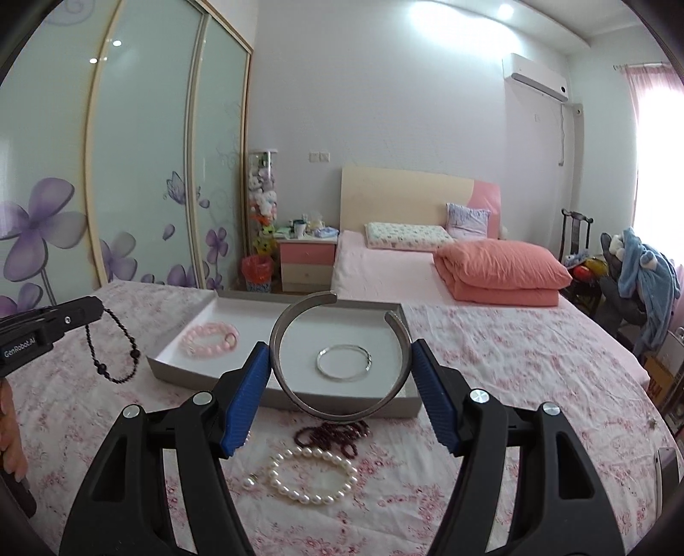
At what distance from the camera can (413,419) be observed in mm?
244

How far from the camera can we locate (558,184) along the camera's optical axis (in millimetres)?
2030

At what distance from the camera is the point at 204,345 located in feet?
1.11

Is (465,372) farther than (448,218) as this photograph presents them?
No

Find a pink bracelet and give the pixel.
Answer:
[209, 338]

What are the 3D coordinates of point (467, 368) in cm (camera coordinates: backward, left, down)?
(-31.6, -17.2, 12.4)

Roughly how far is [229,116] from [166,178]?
3.022 ft

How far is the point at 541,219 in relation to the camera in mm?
2190

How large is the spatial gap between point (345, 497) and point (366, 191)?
218.3cm

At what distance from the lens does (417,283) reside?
134.9cm

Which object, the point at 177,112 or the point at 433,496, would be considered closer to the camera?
the point at 433,496

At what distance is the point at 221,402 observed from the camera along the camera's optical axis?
0.07 m

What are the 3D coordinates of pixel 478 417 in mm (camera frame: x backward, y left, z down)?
(-61, -39, 40)

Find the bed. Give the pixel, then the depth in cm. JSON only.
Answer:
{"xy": [491, 363], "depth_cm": 32.1}

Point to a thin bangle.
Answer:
[344, 363]

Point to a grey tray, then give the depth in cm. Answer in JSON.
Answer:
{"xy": [342, 406], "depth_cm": 23.8}

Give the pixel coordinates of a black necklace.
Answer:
(111, 350)

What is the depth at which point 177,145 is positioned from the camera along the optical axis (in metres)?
1.18

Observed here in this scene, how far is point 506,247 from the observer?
46.63 inches

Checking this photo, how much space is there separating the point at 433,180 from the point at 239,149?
171.5cm

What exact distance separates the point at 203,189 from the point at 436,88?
6.962 ft

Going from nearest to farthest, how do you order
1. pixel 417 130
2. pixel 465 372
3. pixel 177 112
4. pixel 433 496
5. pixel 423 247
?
1. pixel 433 496
2. pixel 465 372
3. pixel 177 112
4. pixel 423 247
5. pixel 417 130
